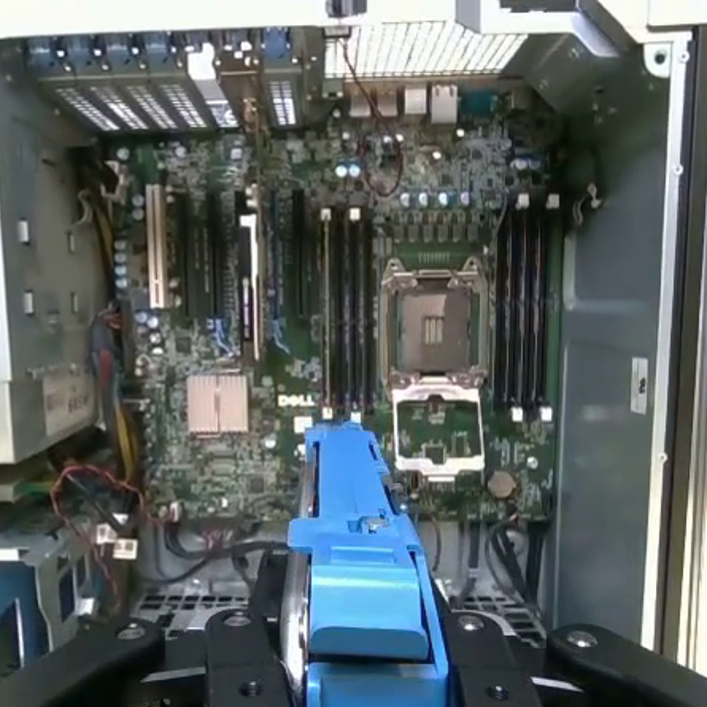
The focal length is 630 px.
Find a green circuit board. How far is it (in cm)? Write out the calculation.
Location: (231, 401)
Endpoints: (134, 330), (558, 314)
Apparent size = √((558 − 134)² + (330 − 314)²) = 424 px
Real size ≈ 30.7 cm
Depth = focal length × real size / apparent size = 630 × 30.7 / 424 = 45.6 cm
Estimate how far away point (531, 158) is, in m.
0.439
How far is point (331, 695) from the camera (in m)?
0.103
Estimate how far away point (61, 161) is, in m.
0.385
